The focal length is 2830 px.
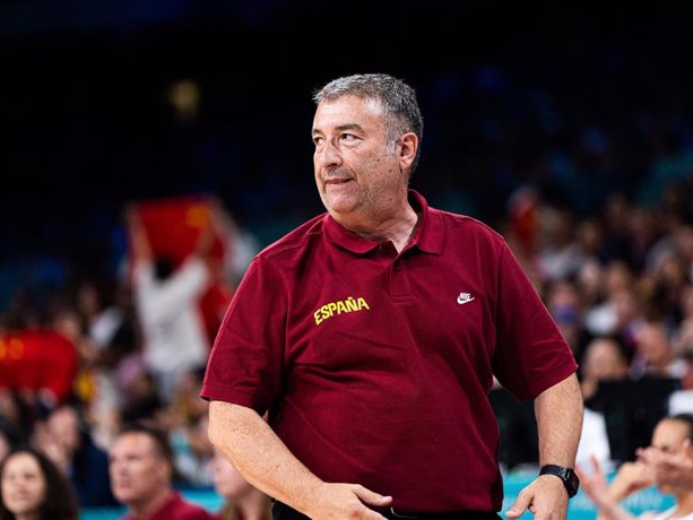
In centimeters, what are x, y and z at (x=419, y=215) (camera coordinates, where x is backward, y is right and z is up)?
(-712, 18, 11)

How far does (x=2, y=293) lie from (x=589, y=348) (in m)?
18.5

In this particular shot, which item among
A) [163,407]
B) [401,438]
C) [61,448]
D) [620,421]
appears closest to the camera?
[401,438]

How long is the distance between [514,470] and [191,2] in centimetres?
2574

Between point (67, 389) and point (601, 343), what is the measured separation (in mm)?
7574

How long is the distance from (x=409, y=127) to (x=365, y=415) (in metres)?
0.79

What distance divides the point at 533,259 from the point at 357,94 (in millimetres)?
16931

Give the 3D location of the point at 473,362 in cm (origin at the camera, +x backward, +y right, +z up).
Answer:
(-682, 31, -25)

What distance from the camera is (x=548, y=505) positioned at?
6644 millimetres

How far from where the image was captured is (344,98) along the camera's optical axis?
22.2 ft

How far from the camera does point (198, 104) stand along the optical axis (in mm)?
38190

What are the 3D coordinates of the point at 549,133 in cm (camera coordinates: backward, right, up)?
(-2737, 197, 122)

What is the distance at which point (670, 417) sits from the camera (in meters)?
10.0

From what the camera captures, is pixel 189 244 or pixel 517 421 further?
pixel 189 244

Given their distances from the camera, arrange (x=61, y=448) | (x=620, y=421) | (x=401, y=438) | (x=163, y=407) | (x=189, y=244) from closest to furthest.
(x=401, y=438) < (x=620, y=421) < (x=61, y=448) < (x=163, y=407) < (x=189, y=244)

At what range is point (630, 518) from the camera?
8.14 m

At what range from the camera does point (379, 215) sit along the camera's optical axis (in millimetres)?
6894

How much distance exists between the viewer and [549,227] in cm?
2365

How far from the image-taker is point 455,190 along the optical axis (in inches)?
1113

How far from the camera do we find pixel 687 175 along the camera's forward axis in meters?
23.6

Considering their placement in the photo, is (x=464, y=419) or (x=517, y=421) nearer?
(x=464, y=419)

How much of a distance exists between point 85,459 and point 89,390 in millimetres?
6918
